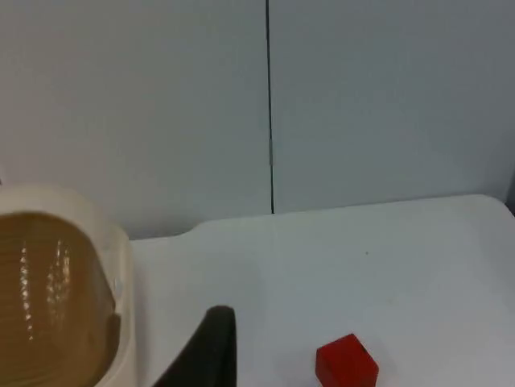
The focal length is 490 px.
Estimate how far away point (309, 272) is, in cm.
71.4
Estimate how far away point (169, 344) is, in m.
0.62
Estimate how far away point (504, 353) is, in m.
0.59
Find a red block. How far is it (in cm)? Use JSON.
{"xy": [345, 361], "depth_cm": 53.6}
